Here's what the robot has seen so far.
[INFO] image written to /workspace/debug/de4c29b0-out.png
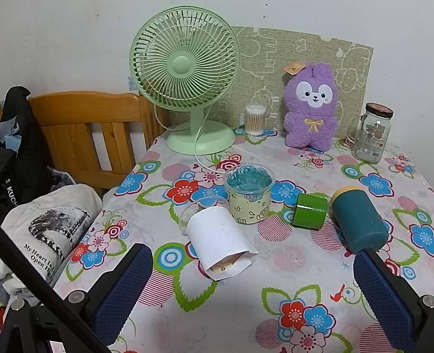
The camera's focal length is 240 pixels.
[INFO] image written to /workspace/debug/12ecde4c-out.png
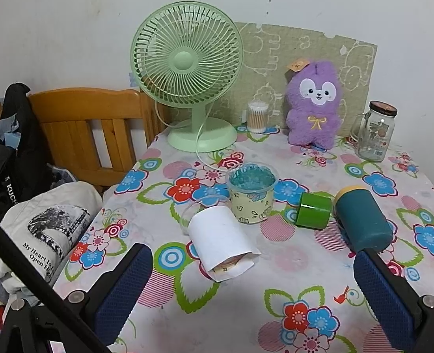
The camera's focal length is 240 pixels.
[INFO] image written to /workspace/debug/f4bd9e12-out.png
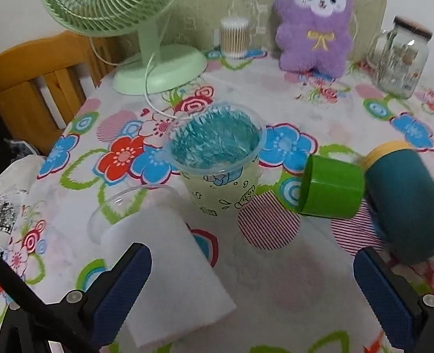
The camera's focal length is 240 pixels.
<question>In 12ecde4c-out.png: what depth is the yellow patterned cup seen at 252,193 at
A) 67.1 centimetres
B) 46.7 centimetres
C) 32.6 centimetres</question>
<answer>C</answer>
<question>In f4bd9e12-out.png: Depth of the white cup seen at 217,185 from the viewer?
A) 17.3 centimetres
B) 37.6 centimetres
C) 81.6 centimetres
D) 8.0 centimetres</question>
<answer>A</answer>
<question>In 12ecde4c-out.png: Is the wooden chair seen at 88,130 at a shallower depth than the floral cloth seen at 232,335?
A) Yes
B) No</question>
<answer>B</answer>
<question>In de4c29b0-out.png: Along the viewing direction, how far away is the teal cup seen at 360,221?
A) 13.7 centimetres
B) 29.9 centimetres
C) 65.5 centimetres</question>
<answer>B</answer>
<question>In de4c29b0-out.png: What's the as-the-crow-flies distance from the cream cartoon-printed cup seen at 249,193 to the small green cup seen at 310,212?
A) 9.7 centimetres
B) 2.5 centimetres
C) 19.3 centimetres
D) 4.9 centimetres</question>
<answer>A</answer>
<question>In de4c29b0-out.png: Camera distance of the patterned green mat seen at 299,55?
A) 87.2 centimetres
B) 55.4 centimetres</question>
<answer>B</answer>
